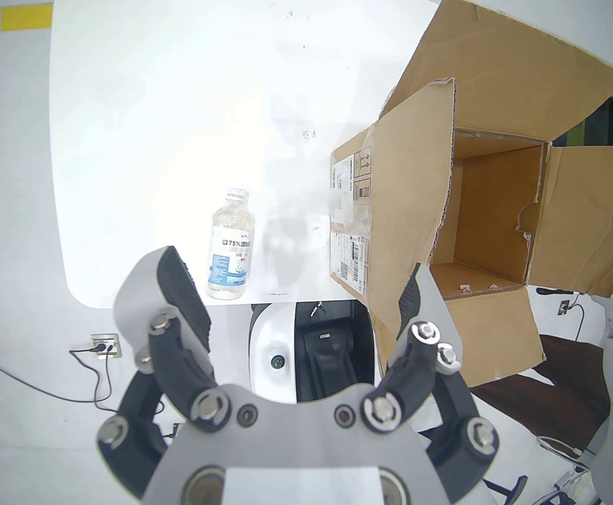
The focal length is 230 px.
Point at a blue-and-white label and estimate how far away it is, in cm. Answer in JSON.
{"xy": [231, 246], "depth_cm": 35.3}
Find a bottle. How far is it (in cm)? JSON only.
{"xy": [232, 221], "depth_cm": 35.3}
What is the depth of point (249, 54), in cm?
35.5
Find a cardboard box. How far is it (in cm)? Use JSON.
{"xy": [458, 181], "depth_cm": 47.6}
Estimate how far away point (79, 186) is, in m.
0.342
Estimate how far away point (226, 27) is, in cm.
33.8
